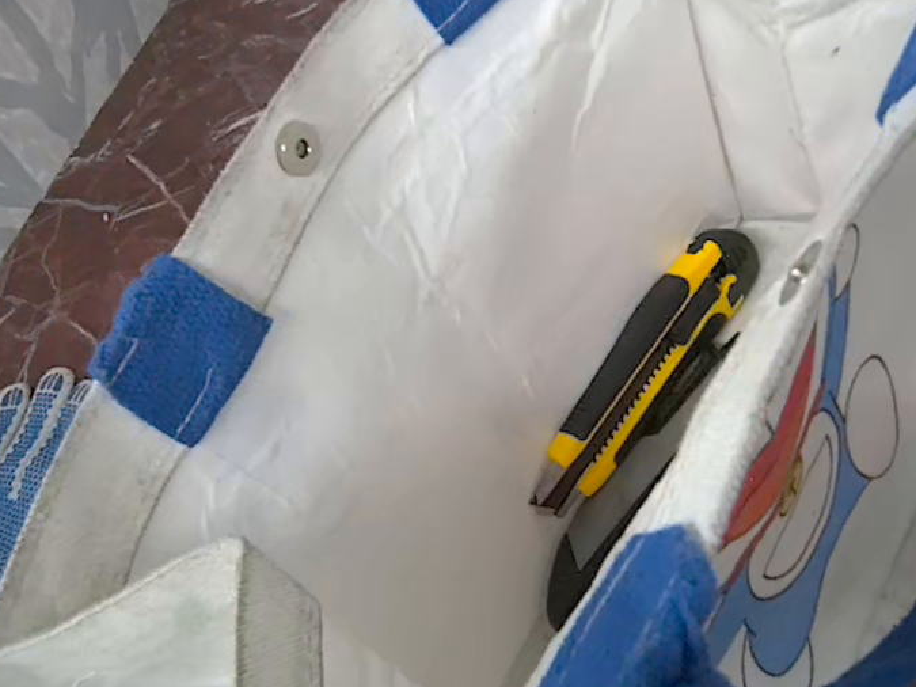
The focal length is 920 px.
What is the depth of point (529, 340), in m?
0.367
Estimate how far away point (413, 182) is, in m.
0.298
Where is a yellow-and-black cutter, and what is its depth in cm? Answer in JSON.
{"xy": [657, 361], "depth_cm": 41.1}
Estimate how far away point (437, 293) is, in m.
0.318
